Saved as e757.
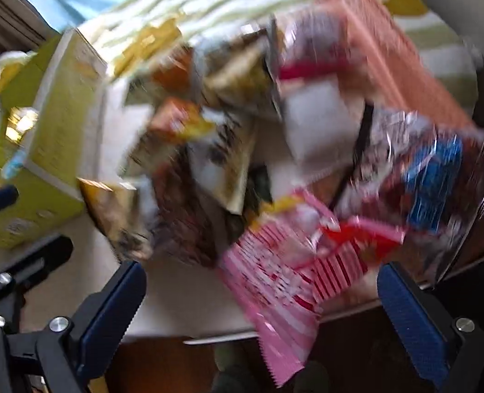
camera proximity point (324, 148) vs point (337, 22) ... Point (324, 148)
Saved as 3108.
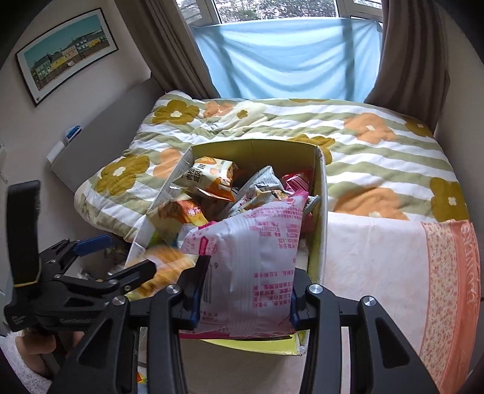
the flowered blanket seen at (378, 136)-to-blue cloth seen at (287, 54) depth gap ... 10.9 inches
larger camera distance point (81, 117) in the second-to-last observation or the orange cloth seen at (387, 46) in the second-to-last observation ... Point (81, 117) in the second-to-last observation
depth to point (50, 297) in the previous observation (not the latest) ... 11.9 inches
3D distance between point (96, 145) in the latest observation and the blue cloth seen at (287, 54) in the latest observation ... 54.8 inches
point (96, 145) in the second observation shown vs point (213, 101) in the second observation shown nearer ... Point (96, 145) in the second observation shown
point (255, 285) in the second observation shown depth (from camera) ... 3.1 inches
